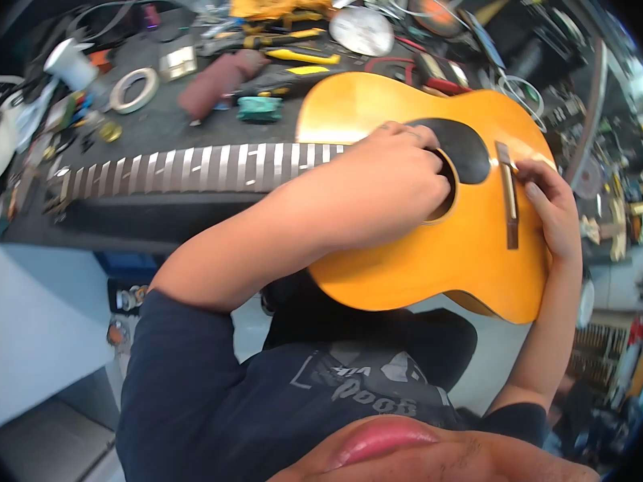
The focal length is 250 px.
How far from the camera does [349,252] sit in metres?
0.24

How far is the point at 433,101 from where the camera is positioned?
26.2 centimetres

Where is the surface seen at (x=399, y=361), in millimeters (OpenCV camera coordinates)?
(136, 205, 372)

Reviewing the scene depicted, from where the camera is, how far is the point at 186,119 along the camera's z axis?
30.8cm

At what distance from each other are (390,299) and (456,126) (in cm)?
27.8

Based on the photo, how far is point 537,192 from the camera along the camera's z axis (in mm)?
220

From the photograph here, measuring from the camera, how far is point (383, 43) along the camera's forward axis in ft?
1.17

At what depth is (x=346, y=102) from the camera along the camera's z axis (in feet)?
0.81

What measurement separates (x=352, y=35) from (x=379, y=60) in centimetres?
7.4

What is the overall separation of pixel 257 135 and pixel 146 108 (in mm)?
225

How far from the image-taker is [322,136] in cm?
24.4

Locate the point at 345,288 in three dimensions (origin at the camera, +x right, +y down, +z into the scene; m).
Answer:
(0.023, 0.046, 0.239)

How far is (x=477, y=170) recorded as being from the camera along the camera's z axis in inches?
13.49

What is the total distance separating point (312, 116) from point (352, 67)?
21.0 cm

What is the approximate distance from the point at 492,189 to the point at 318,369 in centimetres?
32.0

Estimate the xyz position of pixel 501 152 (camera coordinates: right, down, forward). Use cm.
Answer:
(25.8, -12.3, 26.5)

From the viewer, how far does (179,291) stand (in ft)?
0.74
